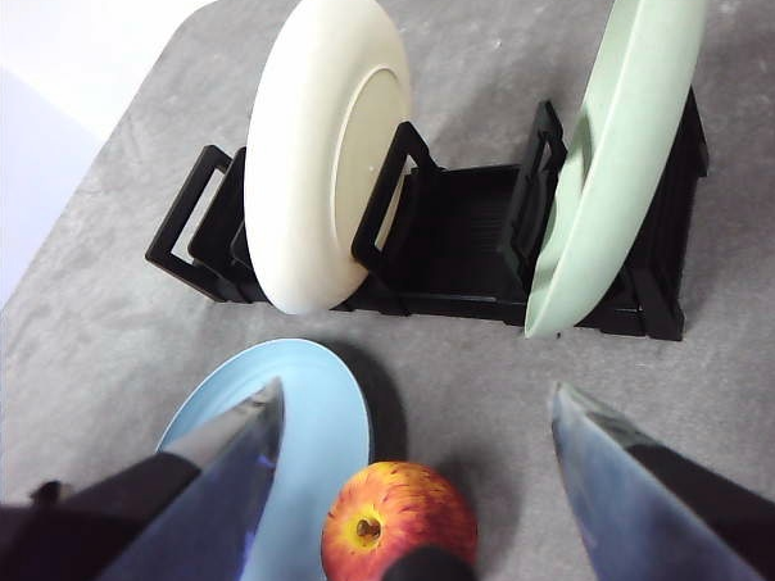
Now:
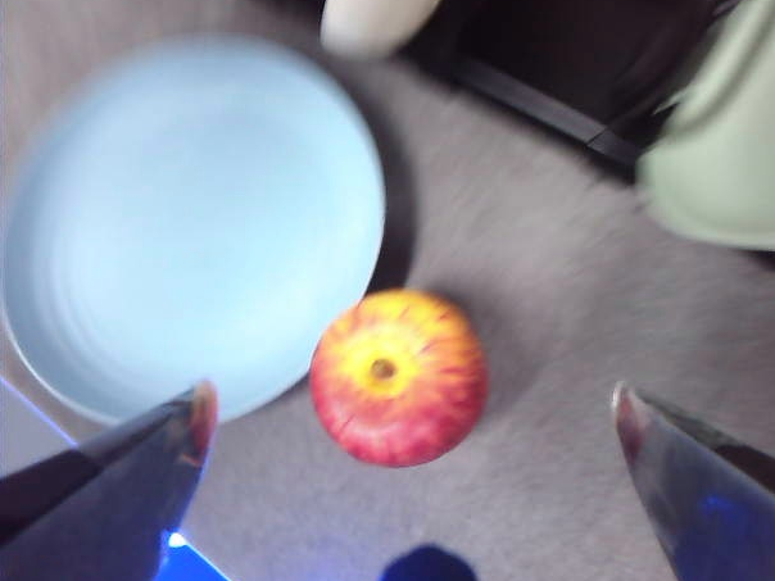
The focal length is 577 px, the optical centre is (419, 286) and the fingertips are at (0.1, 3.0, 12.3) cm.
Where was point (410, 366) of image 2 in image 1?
[379, 517]
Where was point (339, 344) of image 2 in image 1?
[333, 520]
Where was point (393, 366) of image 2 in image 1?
[369, 521]
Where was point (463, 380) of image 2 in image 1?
[420, 513]
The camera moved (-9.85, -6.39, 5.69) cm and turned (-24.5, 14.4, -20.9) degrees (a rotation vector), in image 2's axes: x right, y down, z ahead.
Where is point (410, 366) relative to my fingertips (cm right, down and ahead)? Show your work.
In image 1: (379, 517)
Lens distortion: small
With the camera's turn undone = (379, 517) rotated by (24.5, -14.4, 20.9) degrees = (200, 213)
Shift in x = 200 − 410 = -210 px
Pixels from centre = 200 − 419 = -219 px
Depth = (focal length × move right − pixels from centre × move ahead) ÷ shift = (577 × (-9.85) − (-219) × 5.69) ÷ (-210) = (-5683.45 − (-1246.11)) ÷ (-210) = -4437.34 ÷ (-210) = 21.1 cm
Right of the camera = (x − centre x) × depth ÷ focal length = (410 − 419) × 21.1 ÷ 577 = -0.3 cm
Down from the camera = (y − centre y) × depth ÷ focal length = (366 − 286) × 21.1 ÷ 577 = 2.9 cm
From the fingertips = (right, down, depth) − fingertips = (-0.3, 2.9, 21.1) − (0.1, 3.0, 12.3) = (-0.4, -0.1, 8.8) cm
Between the fingers? no
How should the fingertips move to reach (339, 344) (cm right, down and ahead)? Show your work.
In image 1: (333, 520)
Lens distortion: small
With the camera's turn undone = (333, 520) rotated by (24.5, -14.4, 20.9) degrees = (151, 200)
Shift in x = 151 − 339 = -188 px
Pixels from centre = 151 − 419 = -268 px
Depth = (focal length × move right − pixels from centre × move ahead) ÷ shift = (577 × (-9.85) − (-268) × 5.69) ÷ (-188) = (-5683.45 − (-1524.92)) ÷ (-188) = -4158.53 ÷ (-188) = 22.1 cm
Right of the camera = (x − centre x) × depth ÷ focal length = (339 − 419) × 22.1 ÷ 577 = -3.1 cm
Down from the camera = (y − centre y) × depth ÷ focal length = (344 − 286) × 22.1 ÷ 577 = 2.2 cm
From the fingertips = (right, down, depth) − fingertips = (-3.1, 2.2, 22.1) − (0.1, 3.0, 12.3) = (-3.2, -0.8, 9.8) cm
Between the fingers? no
